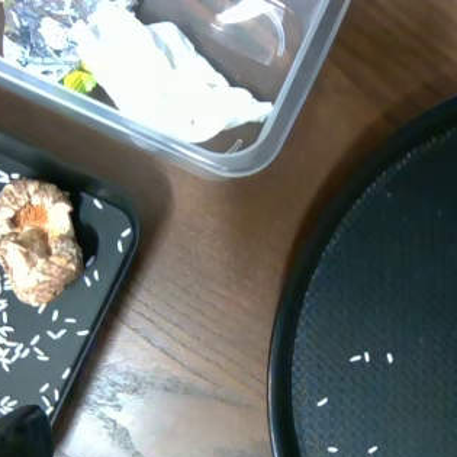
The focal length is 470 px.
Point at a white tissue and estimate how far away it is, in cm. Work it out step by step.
Location: (163, 84)
Opposite edges: (131, 118), (191, 44)
Size in pixels = sqrt((191 - 131)^2 + (118 - 44)^2) = 95 px
True size: about 5.1 cm
Distance from the camera = focal length * true size / size in pixels = 470 * 5.1 / 95 = 25.2 cm
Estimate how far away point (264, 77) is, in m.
0.272
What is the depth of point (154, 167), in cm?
26.8
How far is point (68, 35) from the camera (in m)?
0.239
